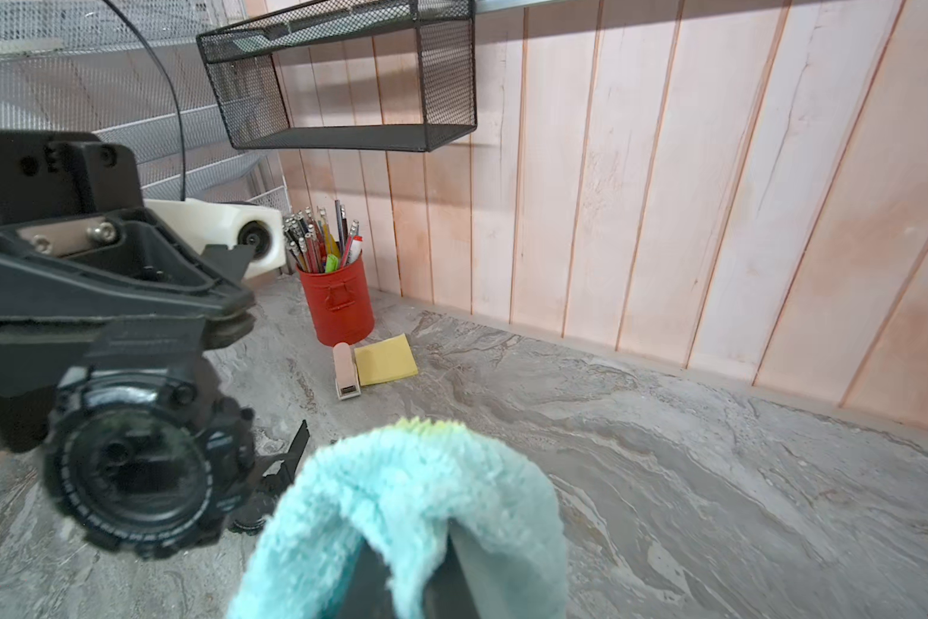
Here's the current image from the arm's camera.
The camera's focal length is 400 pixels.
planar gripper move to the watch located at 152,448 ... 7.4cm left; 0.8cm up
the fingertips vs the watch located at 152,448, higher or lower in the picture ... lower
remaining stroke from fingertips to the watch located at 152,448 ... 1.8cm
